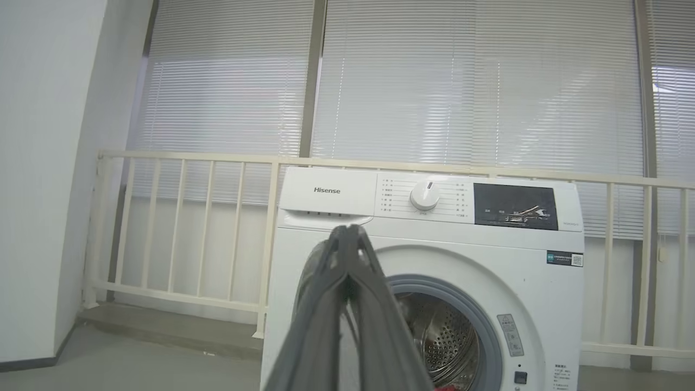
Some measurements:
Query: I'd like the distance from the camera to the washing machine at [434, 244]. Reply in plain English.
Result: The picture puts the washing machine at [434, 244] at a depth of 51 centimeters.
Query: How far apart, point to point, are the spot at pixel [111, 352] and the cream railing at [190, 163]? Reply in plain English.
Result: In the real scene, the spot at pixel [111, 352] and the cream railing at [190, 163] are separated by 100 centimeters, point to point.
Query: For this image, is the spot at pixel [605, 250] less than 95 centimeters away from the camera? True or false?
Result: False.
